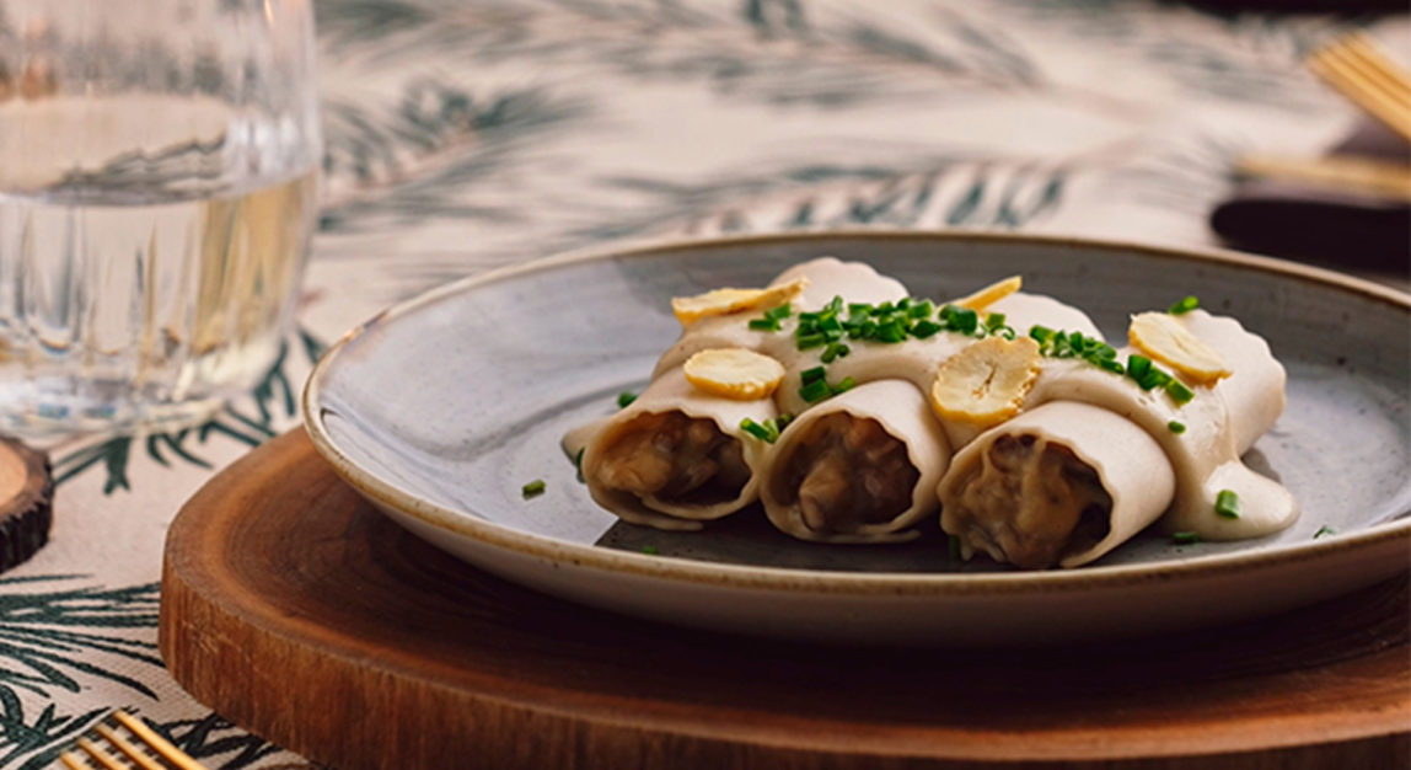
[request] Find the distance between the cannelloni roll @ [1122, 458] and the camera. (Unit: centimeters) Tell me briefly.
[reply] It's 49.0cm away.
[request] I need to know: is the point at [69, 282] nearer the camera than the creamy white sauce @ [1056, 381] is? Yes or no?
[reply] no
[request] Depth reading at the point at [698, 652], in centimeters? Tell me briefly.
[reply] I'd estimate 45.6cm.
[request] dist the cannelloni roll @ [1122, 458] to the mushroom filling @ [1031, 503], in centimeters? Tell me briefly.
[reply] Just about 1.9cm.
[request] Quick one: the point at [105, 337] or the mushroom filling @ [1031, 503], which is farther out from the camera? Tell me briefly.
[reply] That's the point at [105, 337].
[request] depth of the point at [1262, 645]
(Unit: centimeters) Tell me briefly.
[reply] The camera is 45.9cm from the point at [1262, 645].
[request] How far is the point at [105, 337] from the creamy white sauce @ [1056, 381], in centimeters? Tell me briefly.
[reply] roughly 25.4cm
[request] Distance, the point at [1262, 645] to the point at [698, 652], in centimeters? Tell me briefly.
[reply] Roughly 9.7cm in a straight line.
